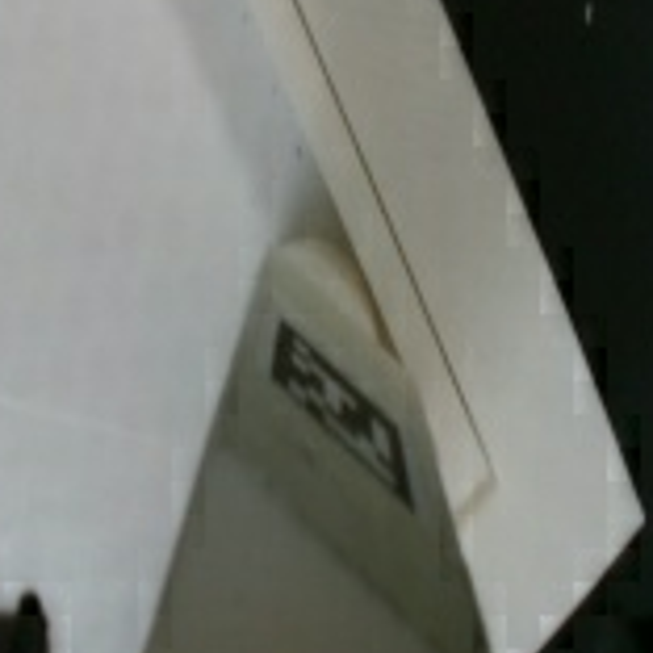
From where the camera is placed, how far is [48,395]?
0.16m

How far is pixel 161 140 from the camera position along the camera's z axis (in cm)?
14.9

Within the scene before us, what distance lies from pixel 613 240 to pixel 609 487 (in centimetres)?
3.6

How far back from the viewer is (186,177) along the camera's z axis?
15.0 centimetres

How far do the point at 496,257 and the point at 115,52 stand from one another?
0.09m

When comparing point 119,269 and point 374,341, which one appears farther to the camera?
point 119,269

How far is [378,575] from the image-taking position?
0.220 feet

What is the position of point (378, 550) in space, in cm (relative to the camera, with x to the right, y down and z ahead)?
(0.5, 1.3, 7.1)

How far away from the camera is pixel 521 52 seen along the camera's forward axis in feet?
0.49

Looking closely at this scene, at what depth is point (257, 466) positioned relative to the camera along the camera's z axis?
0.213ft

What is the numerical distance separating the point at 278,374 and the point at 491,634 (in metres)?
0.07

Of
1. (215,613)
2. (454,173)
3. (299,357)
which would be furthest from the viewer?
(454,173)

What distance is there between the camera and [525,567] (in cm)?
13.4

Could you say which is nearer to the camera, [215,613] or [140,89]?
[215,613]

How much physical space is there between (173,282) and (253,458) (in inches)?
3.68

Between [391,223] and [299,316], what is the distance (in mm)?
29

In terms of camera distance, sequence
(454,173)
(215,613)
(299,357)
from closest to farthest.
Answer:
(215,613)
(299,357)
(454,173)

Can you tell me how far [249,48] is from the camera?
0.482 ft

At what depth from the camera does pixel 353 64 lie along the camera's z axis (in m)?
0.12

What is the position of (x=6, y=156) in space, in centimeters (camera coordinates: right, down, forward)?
(-7.5, -2.2, 15.0)

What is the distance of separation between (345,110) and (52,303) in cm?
7.8

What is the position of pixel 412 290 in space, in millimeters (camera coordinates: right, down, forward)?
(16, -4, 128)

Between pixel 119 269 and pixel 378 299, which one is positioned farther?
pixel 119 269
